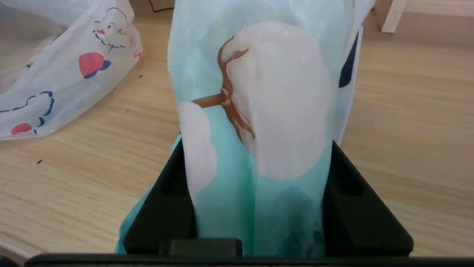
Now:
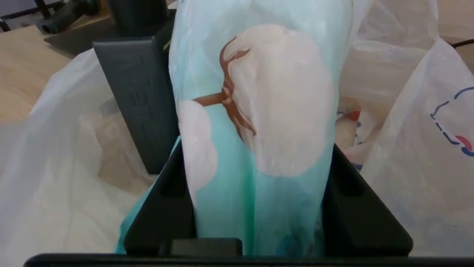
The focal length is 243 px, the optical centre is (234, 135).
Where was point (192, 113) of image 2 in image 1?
moved
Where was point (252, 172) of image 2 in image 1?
moved
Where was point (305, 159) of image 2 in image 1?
moved
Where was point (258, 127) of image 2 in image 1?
moved
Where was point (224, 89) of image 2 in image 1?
moved
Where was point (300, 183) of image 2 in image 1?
moved
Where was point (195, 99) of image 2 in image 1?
moved
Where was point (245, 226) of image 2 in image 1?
moved
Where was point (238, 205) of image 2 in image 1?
moved
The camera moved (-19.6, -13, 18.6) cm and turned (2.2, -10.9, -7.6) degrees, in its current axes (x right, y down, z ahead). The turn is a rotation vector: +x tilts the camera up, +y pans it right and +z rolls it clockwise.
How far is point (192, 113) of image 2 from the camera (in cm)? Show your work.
In image 1: it moved, so can't triangulate
Estimated depth: about 7.5 cm
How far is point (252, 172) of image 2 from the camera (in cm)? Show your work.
In image 1: it moved, so can't triangulate
Estimated depth: about 7.2 cm
